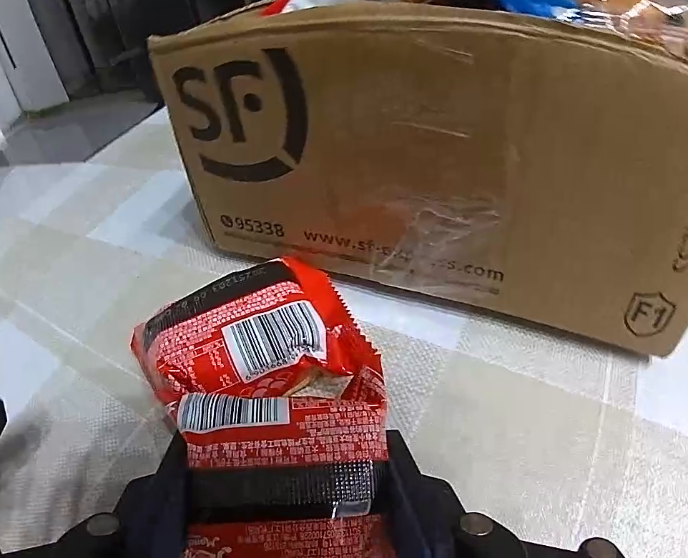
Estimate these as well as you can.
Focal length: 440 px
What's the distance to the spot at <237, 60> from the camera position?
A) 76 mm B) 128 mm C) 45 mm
B
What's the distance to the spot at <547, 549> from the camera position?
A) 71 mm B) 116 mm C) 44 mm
A
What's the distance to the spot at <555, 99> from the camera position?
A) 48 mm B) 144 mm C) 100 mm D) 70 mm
C
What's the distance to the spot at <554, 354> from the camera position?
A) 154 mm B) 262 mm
A
